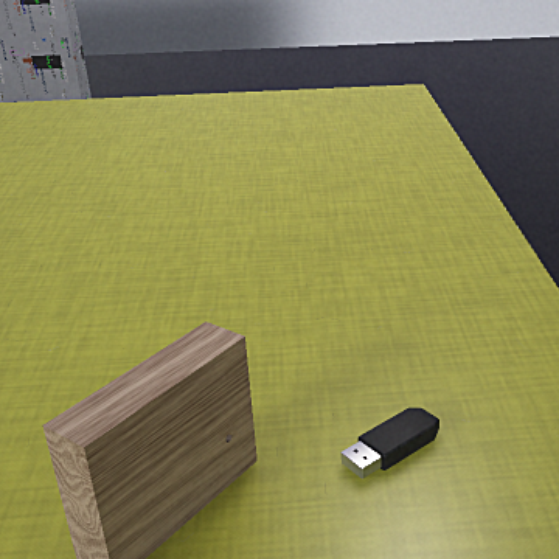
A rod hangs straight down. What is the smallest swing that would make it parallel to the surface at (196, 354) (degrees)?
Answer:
90
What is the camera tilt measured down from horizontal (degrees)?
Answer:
28
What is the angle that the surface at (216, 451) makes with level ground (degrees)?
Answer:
90
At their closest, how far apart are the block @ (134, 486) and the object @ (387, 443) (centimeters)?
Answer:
3.9
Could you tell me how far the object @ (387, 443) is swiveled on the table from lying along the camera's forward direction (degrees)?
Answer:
56
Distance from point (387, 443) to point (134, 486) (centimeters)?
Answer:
11.5
